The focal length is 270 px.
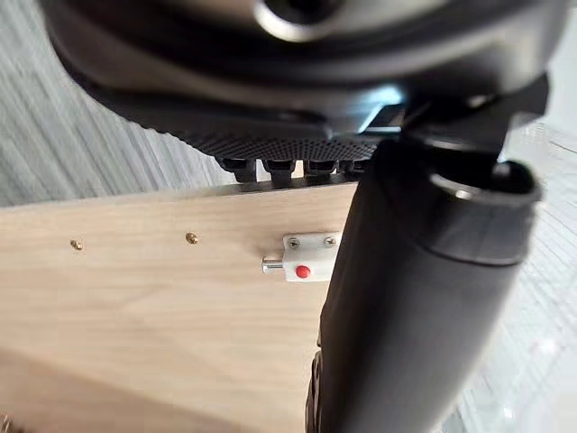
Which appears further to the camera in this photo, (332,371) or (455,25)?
(332,371)

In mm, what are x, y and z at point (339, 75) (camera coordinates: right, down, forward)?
(6, -26, 45)

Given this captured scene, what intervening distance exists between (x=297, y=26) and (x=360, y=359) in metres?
0.061

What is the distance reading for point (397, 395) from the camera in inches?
2.20

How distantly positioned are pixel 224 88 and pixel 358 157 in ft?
0.134

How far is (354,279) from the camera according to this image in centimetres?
5.7

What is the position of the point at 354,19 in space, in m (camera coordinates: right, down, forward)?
(0.008, -0.030, 0.038)

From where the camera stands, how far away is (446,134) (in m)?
0.047

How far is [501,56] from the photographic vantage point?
1.62 inches

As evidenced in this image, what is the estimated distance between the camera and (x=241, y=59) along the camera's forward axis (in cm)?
4.3

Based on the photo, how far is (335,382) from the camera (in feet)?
0.211

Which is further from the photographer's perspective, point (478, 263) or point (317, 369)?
point (317, 369)

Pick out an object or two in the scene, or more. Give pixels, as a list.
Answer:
- white latch (302, 257)

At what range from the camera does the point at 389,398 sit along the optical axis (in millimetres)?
56

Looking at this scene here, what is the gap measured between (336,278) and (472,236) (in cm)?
3.2

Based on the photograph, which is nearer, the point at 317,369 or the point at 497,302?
the point at 497,302

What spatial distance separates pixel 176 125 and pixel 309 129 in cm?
2.8

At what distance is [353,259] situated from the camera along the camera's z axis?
5.8 centimetres
